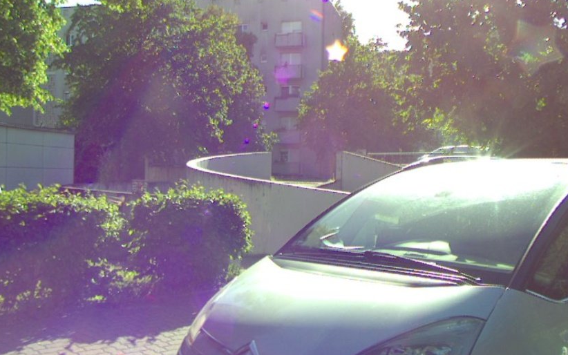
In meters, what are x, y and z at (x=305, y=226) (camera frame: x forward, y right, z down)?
(4.23, 0.13, 0.29)

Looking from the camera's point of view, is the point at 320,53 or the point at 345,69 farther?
the point at 320,53

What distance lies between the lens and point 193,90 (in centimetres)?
2814

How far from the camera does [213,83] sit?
24.8 m

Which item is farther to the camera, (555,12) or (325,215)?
(555,12)

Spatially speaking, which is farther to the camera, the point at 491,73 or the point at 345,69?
the point at 345,69

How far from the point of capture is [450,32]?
48.8 ft

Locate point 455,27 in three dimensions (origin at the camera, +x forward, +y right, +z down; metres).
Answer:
(16.85, 4.08, -3.47)

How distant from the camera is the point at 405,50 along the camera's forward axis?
15952 mm

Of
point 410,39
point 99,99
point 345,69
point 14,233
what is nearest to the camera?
point 14,233

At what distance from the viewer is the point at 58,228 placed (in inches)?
257

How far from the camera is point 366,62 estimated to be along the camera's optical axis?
47.0 meters

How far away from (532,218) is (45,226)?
4653 mm

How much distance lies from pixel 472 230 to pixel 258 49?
59.8 meters

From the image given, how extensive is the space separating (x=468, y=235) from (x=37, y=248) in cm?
444

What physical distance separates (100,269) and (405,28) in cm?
978

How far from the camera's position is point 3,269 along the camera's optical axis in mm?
6262

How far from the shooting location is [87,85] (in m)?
29.9

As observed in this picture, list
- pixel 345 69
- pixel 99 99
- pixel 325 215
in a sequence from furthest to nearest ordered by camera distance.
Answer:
pixel 345 69
pixel 99 99
pixel 325 215

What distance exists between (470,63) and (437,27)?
146cm

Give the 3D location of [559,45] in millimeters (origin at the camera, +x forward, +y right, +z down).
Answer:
(13638, 5224, -2431)

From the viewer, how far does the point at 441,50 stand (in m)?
17.5

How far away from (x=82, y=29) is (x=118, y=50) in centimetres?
201
